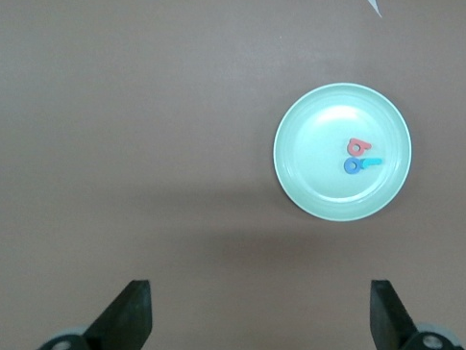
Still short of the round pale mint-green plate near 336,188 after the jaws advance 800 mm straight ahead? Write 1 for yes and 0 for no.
0
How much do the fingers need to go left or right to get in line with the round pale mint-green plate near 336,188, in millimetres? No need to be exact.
From here, 86 mm to the right.
